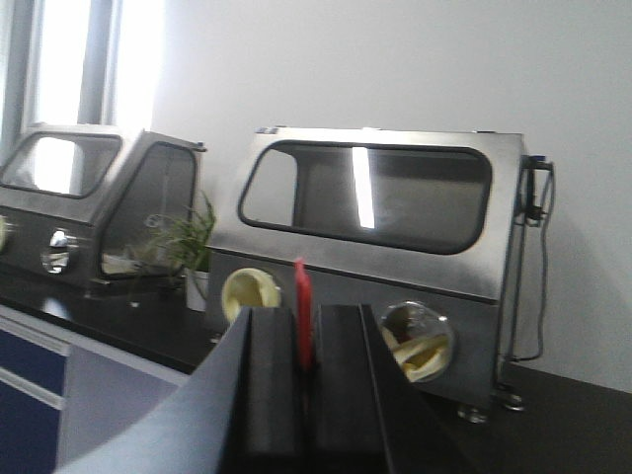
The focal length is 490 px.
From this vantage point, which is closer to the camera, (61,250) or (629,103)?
(629,103)

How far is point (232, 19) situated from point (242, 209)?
1.242 m

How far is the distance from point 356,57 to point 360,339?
1.731 meters

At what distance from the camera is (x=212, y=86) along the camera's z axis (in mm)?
2140

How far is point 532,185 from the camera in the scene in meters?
1.048

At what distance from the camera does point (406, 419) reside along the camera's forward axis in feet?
0.280

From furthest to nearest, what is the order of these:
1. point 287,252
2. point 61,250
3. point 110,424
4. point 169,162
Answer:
point 169,162, point 61,250, point 110,424, point 287,252

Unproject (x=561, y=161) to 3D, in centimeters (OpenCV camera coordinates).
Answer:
(69.6, -14.7, 133.5)

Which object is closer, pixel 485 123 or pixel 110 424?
pixel 110 424

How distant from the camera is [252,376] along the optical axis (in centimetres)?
9.7

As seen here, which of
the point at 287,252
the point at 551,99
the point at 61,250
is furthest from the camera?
the point at 61,250

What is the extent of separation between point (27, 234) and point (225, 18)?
3.917 feet

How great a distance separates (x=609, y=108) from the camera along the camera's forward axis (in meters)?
1.287

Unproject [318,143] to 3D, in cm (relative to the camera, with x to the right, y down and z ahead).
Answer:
(3.2, -17.7, 119.9)

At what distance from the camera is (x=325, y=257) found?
3.399ft

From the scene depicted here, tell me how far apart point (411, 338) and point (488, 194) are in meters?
0.316

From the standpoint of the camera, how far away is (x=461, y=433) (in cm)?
83.6

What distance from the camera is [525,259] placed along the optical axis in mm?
1343

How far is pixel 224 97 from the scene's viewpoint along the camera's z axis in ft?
6.876

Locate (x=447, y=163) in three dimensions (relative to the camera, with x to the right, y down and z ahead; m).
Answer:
(0.316, -0.116, 1.084)

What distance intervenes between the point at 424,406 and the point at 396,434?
0.042ft

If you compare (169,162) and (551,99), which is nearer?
(551,99)

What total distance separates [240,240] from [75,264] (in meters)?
0.647
